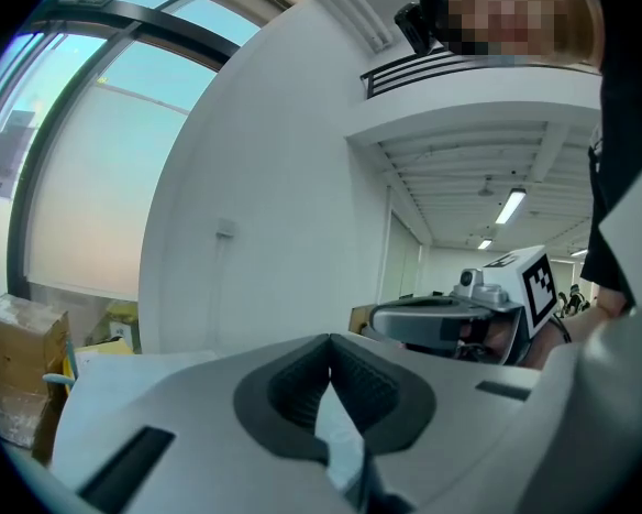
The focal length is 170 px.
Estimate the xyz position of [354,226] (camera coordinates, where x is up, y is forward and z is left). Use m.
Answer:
(0.309, 1.620, -0.334)

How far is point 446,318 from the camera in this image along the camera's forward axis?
0.108 metres

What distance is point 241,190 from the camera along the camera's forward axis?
0.805 metres

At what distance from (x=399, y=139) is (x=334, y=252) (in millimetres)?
1613

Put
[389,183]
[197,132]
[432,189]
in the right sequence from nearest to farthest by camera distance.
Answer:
[197,132]
[389,183]
[432,189]

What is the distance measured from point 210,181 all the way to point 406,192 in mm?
2884

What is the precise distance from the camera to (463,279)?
0.514 feet

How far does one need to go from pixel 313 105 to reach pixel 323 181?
0.668 meters

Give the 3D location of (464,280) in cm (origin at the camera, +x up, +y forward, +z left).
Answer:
(-2.8, 15.5, -16.6)

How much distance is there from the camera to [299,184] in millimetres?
1083

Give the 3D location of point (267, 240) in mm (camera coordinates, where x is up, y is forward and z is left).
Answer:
(97, 956, 315)

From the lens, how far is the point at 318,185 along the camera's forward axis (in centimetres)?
121.2

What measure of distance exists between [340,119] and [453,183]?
2061 mm

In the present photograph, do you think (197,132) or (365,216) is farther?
(365,216)

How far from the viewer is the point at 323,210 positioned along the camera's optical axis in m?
1.279

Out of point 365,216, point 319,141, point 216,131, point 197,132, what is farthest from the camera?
point 365,216

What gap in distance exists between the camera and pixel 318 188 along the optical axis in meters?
1.215

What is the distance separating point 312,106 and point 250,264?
131.5 cm

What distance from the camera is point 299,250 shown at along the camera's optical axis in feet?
3.740

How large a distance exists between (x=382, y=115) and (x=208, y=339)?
6.925 ft

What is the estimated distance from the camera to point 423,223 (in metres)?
3.759

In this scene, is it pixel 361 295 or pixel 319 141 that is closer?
pixel 319 141

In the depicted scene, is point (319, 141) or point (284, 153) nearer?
point (284, 153)
